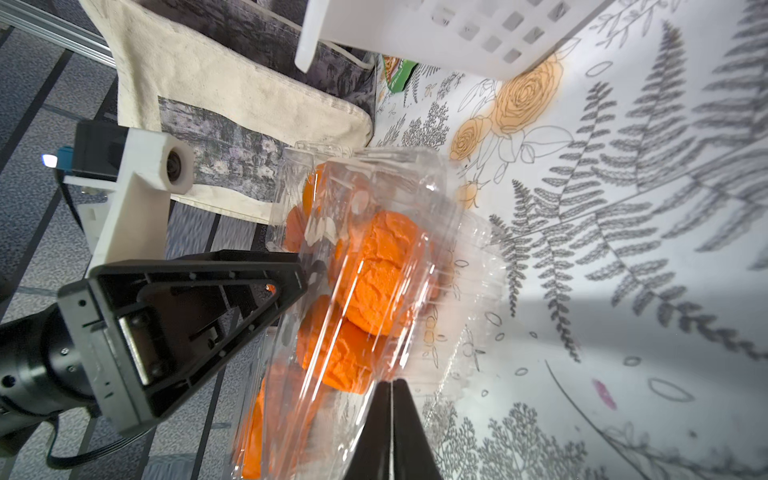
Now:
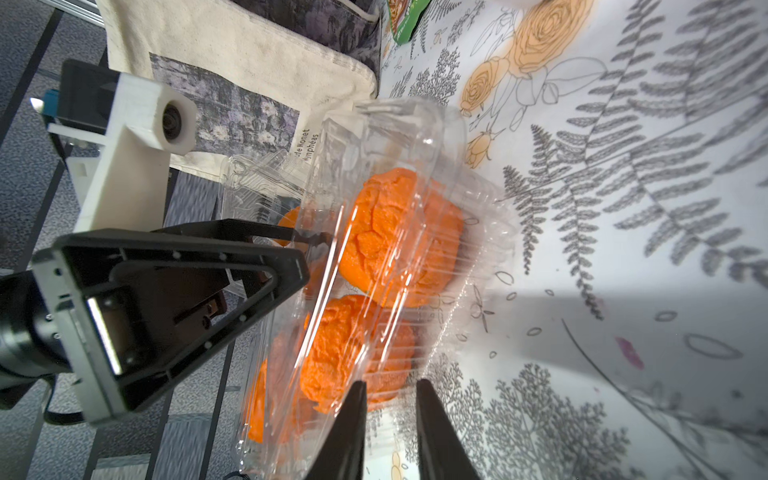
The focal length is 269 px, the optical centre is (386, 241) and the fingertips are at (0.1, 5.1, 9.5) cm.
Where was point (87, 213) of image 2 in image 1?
[102, 250]
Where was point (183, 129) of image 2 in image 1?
[182, 172]
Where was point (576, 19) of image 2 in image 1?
[546, 93]
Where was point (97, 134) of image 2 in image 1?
[108, 181]
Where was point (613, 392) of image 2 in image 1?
[592, 431]
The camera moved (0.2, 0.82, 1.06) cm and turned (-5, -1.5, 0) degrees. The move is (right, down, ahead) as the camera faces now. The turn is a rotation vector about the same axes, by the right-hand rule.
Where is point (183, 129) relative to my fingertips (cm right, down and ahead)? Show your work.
In image 1: (182, 172)
Lens distortion: small, but non-square pixels can throw off triangulation
Depth ≈ 16.2 cm
Right of the camera ≈ -12.3 cm
Down from the camera ≈ -6.4 cm
From the fingertips = (right, down, depth) − fingertips = (-12.3, -6.4, 16.2) − (0.1, 5.1, 9.5) = (-12.4, -11.5, 6.7) cm
Would closing now pinch that exact spot? no
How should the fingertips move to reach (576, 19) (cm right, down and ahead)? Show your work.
In image 1: (546, 93)
Lens distortion: small
Corrected for the turn = (546, 93) rotated by (5, 1.5, 0) degrees = (565, 58)
Parallax in y = 58 − 19 = 39 px
Pixels from centre = 58 − 241 = -183 px
Depth = (focal length × move down − pixels from centre × move ahead) / parallax = (269 × 0.82 − (-183) × 1.06) / 39 = (220.58 − (-193.98)) / 39 = 414.56 / 39 = 10.6 cm
Right of the camera ≈ 7.5 cm
Down from the camera ≈ -8.2 cm
From the fingertips = (right, down, depth) − fingertips = (7.5, -8.2, 10.6) − (0.1, 5.1, 9.5) = (7.4, -13.3, 1.1) cm
Would closing now pinch that exact spot? no
